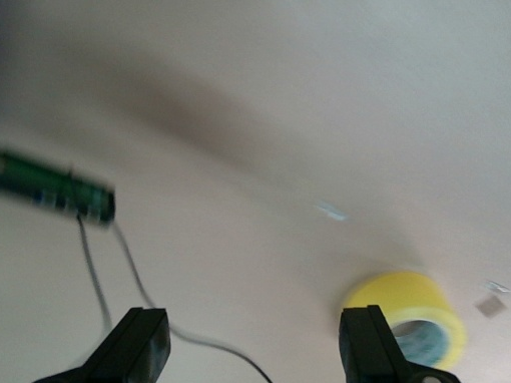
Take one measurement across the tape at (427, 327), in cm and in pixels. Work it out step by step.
Real span ≈ 12.0 cm
Edges: (371, 279), (461, 354)
Span in the image = √((461 − 371)² + (354 − 279)²) = 117 px
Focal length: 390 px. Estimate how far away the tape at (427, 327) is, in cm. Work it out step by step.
Depth = focal length × real span / span in the image = 390 × 12.0 / 117 = 40.0 cm
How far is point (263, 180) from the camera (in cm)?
33.5
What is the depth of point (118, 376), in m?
0.107
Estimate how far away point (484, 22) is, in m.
0.288
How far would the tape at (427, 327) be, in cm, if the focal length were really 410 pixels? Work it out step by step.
Depth = focal length × real span / span in the image = 410 × 12.0 / 117 = 42.1 cm
